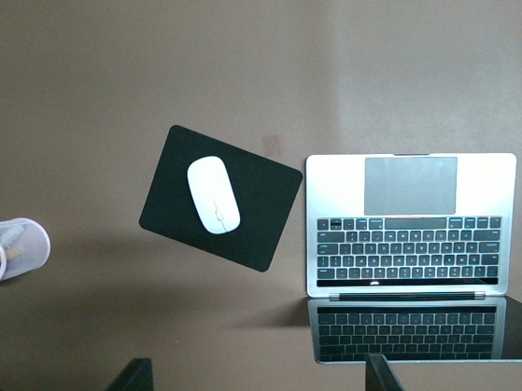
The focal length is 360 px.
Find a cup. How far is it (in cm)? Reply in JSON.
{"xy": [16, 244], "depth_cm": 50.6}
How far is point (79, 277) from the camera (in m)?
0.56
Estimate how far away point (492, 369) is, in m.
0.56
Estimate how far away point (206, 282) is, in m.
0.55
